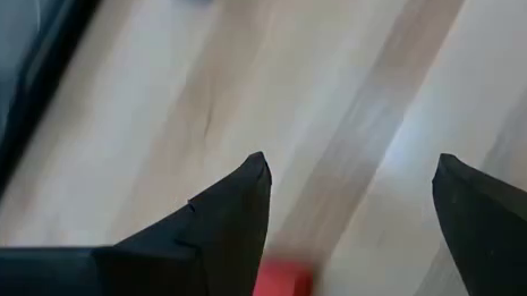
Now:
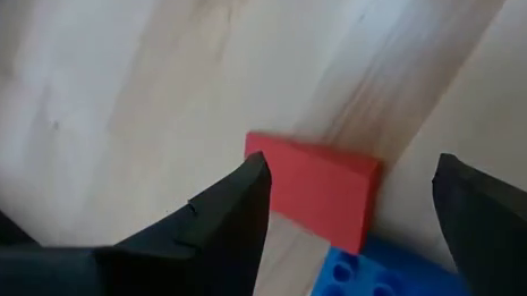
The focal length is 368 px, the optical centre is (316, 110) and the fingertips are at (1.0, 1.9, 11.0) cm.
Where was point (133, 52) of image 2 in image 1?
[131, 183]
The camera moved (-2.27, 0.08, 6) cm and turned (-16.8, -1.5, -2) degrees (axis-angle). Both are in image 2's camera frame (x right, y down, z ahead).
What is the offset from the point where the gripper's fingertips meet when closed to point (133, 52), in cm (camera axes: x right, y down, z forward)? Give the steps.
In image 1: (131, 183)
Lens distortion: small
With the camera's turn undone = (131, 183) rotated by (16.8, 1.5, 2) degrees = (145, 68)
Parallax in y = 68 - 52 = 16 px
Pixels from centre = 68 - 110 = -42 px
Depth = (focal length * move down - pixels from centre * move ahead) / parallax = (368 * 0.08 - (-42) * 6) / 16 = (29.44 - (-252)) / 16 = 281.44 / 16 = 17.6 cm
Right of the camera = (x - centre x) * depth / focal length = (133 - 316) * 17.6 / 368 = -8.8 cm
Down from the camera = (y - centre y) * depth / focal length = (52 - 110) * 17.6 / 368 = -2.8 cm
From the fingertips = (right, down, depth) - fingertips = (-8.8, -2.8, 17.6) - (1.0, 1.9, 11.0) = (-9.8, -4.7, 6.6) cm
If I closed now, would that point be between the fingertips? no
